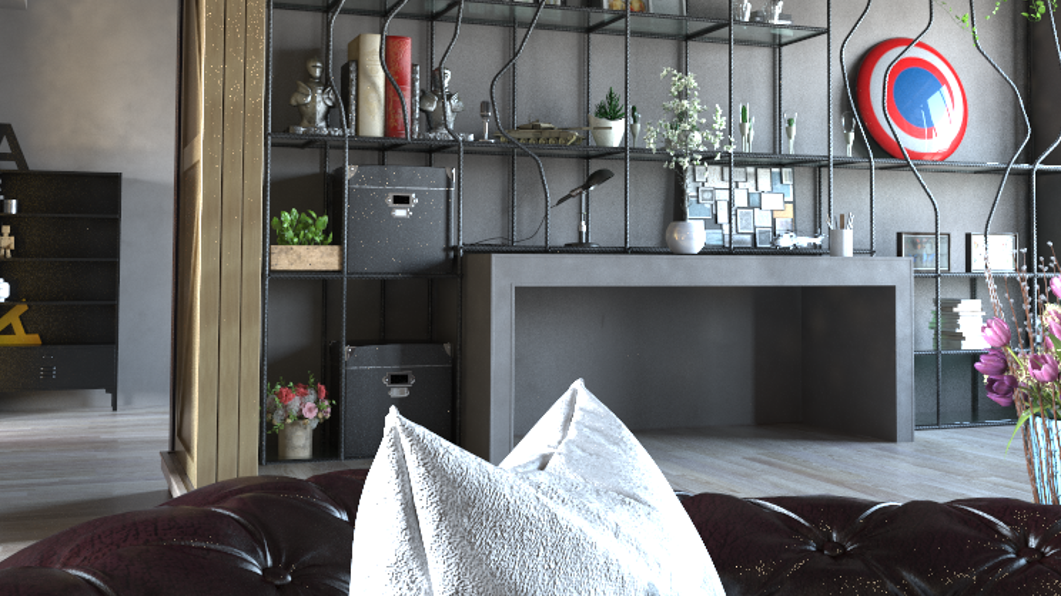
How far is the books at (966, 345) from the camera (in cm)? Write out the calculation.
Edge pixels: (939, 345), (988, 345)
Physical size: about 26.2 cm
Size in the image = 988 - 939 = 49 px
Focal length: about 1260 px
Depth = focal length * physical size / size in the image = 1260 * 26.2 / 49 = 673.7 cm
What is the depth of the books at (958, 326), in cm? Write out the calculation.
Edge pixels: (927, 324), (985, 324)
Physical size: about 31.1 cm
Size in the image = 985 - 927 = 58 px
Depth = focal length * physical size / size in the image = 1260 * 31.1 / 58 = 675.6 cm
